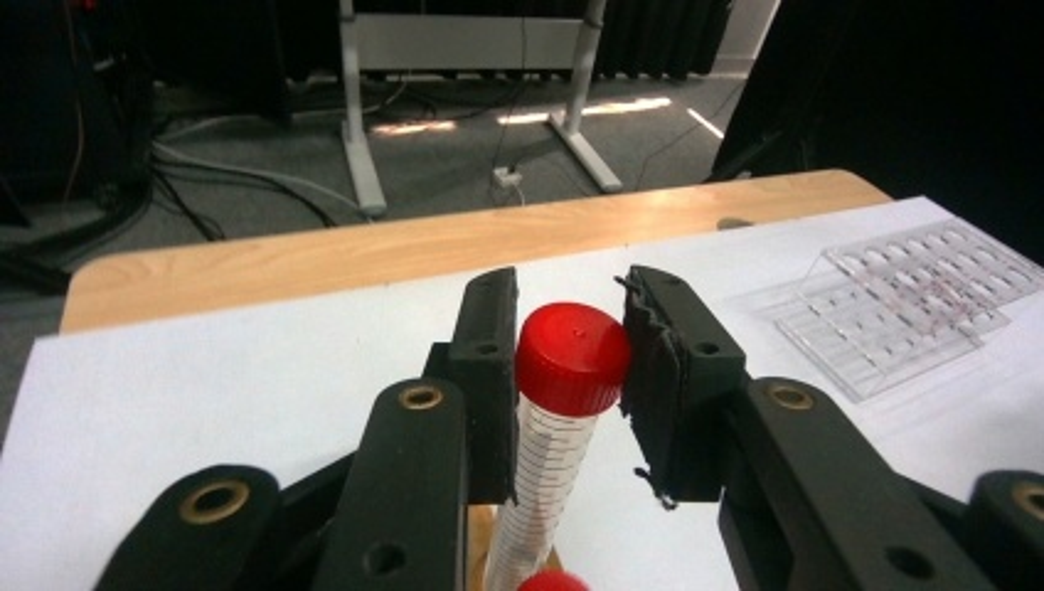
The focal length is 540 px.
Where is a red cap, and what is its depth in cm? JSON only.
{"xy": [574, 348], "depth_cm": 9.3}
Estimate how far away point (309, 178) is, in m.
1.554
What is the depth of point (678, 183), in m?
1.820
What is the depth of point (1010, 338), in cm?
43.1
